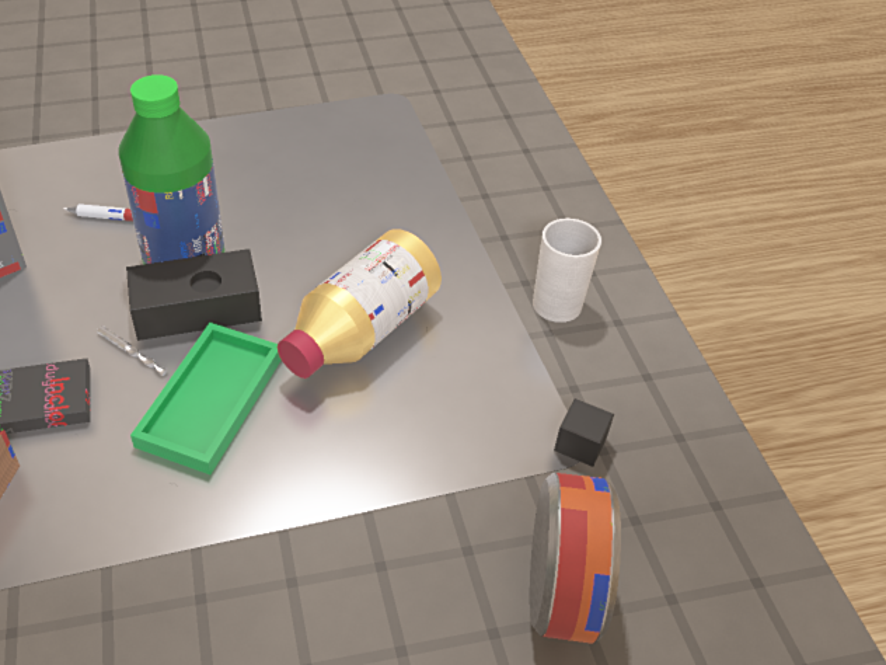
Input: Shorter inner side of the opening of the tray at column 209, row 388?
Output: 2 inches
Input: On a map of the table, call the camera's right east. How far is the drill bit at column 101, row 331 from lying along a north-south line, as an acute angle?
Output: 60°
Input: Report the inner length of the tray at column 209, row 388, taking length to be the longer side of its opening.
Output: 4 inches
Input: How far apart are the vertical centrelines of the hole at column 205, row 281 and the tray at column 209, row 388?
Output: 3 inches
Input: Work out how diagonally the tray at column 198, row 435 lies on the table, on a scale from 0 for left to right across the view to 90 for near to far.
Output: 71°
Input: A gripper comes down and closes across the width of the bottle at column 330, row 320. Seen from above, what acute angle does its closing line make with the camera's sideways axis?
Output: 33°
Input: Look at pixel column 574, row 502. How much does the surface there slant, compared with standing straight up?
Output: 83°
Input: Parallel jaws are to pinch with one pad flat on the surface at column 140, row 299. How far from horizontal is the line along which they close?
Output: 90°
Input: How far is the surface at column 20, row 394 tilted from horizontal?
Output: 0°
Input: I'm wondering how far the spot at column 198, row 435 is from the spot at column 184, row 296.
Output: 4 inches
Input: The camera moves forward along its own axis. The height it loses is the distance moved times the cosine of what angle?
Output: 43°
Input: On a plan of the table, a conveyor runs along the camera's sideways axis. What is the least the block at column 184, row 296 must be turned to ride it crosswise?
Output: 70°
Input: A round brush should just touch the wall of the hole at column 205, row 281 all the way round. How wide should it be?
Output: 1 inch
